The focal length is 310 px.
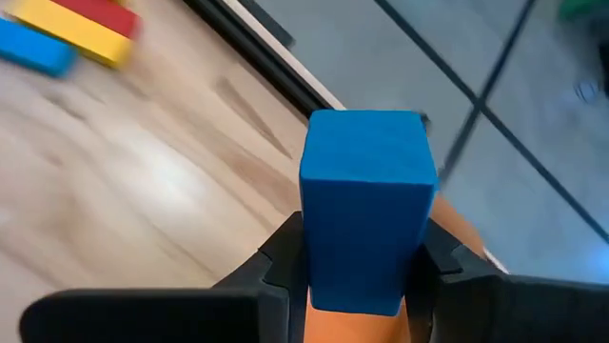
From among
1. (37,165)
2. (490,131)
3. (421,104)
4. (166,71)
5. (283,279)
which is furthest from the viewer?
(490,131)

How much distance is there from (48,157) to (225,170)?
0.433 ft

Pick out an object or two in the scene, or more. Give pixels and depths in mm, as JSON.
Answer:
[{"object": "small blue rectangular block", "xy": [368, 210], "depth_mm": 71}]

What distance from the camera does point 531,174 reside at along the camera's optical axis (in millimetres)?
1821

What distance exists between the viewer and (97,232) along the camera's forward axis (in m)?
0.234

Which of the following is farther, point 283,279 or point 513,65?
point 513,65

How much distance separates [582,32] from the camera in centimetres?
246.1

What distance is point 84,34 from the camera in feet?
0.806

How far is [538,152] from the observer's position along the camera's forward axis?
1.885m

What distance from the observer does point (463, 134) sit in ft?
5.465

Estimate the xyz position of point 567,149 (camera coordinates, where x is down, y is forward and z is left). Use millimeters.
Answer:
(-160, 2024, -1713)

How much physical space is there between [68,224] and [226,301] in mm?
259

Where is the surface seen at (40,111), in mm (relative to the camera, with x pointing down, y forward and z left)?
(-47, 236, 208)

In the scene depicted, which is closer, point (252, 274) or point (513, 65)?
point (252, 274)

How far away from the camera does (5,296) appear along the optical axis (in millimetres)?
207

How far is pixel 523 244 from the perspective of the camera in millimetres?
1658

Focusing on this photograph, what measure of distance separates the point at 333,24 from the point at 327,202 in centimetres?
159.0

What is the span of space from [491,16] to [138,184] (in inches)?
96.59
